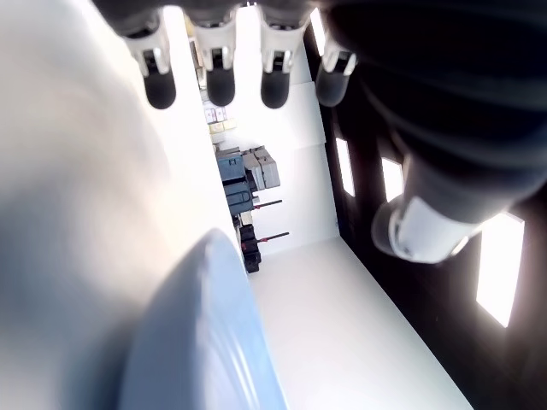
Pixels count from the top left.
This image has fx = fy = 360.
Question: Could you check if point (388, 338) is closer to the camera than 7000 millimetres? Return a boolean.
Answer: true

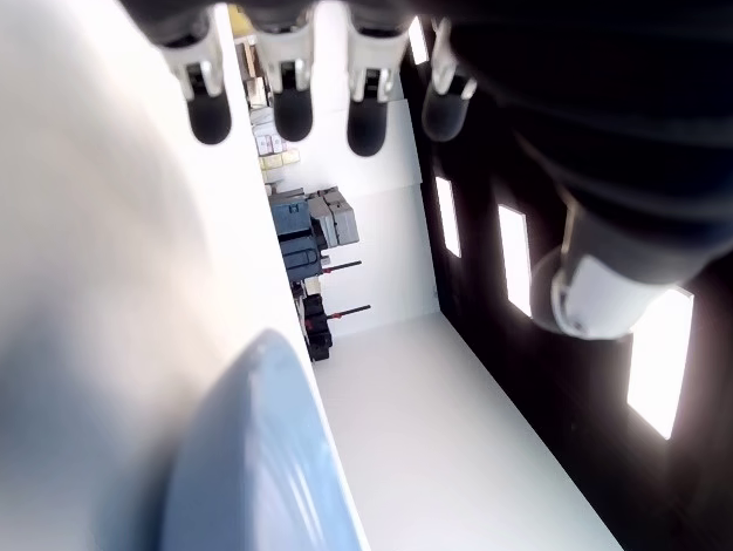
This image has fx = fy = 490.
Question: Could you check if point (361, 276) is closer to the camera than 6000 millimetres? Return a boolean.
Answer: true

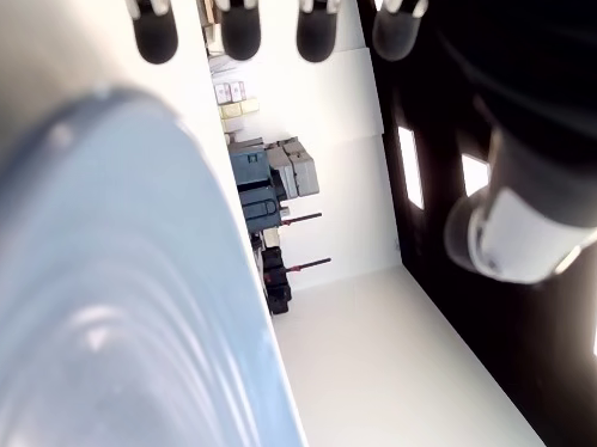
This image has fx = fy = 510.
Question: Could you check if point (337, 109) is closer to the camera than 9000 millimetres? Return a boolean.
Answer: true

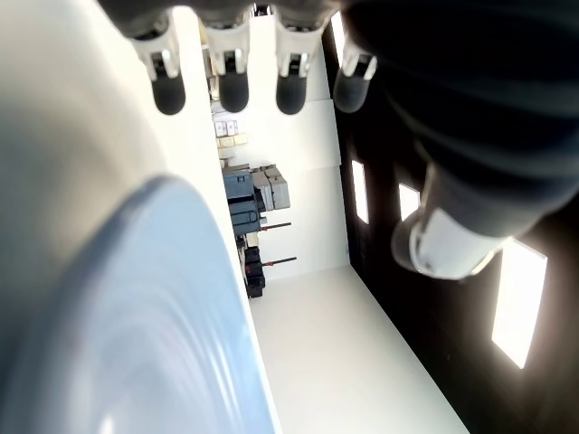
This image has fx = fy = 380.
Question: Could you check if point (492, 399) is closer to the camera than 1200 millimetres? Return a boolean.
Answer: false

